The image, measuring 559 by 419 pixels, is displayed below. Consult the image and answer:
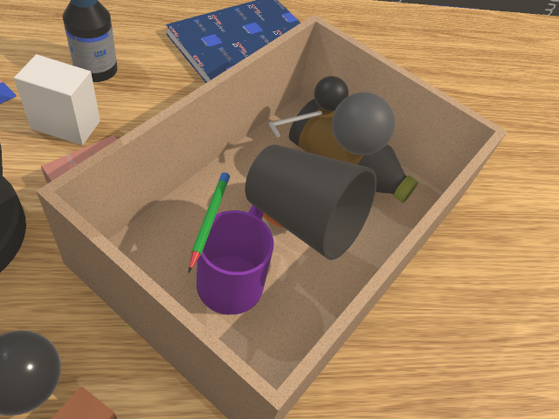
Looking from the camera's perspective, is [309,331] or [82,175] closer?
[82,175]

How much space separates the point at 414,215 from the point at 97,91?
0.425 metres

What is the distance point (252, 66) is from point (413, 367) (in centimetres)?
35.2

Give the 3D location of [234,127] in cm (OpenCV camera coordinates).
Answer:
(-5.3, -9.7, 61.9)

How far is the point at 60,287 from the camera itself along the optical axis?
512 mm

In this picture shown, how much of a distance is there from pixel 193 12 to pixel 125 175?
0.395 meters

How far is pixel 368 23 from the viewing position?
33.12 inches

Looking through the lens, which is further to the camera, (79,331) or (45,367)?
(79,331)

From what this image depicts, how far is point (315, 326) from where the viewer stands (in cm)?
52.2

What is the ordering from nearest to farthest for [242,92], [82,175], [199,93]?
[82,175] < [199,93] < [242,92]

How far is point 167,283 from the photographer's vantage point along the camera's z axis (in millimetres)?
527

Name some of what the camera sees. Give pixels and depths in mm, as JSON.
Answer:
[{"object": "ball", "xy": [26, 371], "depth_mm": 404}, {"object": "hex key", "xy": [292, 120], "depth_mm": 599}]

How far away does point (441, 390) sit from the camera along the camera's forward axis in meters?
0.505

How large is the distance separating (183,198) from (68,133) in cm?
15.6

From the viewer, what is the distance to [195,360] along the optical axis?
0.418m

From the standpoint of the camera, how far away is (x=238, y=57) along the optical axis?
0.723 meters

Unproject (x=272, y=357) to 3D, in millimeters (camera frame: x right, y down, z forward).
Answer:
(-7, 140, 498)

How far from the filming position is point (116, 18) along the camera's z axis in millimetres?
761
